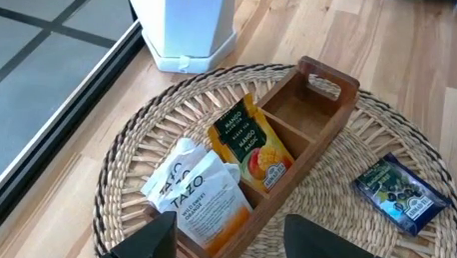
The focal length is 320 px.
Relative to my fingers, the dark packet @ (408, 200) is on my right.
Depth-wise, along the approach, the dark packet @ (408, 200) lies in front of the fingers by 0.19 m.
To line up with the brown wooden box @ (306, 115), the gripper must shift right.
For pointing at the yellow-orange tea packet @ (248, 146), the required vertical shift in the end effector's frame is down.
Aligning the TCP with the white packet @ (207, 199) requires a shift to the left.
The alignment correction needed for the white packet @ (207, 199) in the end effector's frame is 0.01 m left and 0.05 m down.
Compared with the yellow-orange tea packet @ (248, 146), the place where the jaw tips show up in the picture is lower.
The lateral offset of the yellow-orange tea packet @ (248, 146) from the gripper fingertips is 0.03 m right.
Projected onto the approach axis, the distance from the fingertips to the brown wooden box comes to 0.29 m.
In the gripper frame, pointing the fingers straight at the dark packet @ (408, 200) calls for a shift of 0.19 m right and 0.08 m down.
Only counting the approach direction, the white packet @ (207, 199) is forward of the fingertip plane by 0.14 m.
